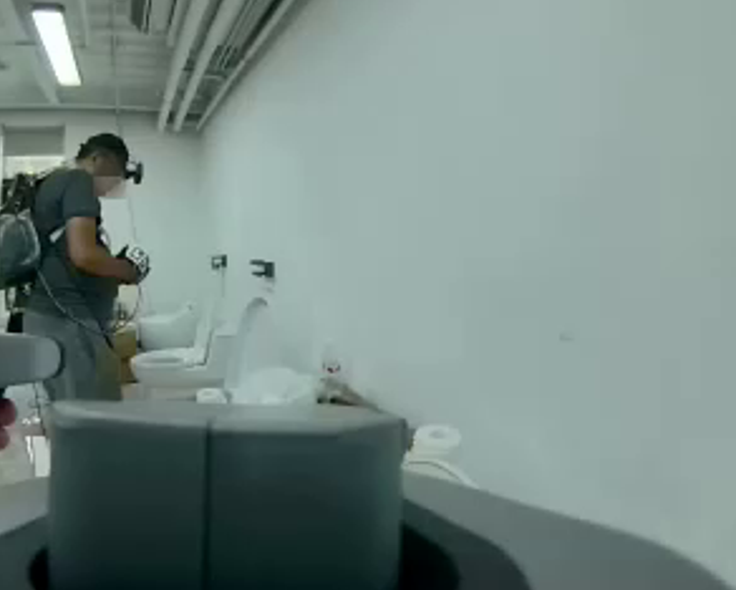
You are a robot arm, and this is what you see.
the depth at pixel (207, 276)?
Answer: approximately 3.20 m
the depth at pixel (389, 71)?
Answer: approximately 1.24 m
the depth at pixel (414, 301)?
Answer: approximately 1.21 m
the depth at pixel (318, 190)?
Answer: approximately 1.64 m
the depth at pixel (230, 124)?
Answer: approximately 2.61 m
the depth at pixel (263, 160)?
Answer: approximately 2.13 m
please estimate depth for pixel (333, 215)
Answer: approximately 1.56 m
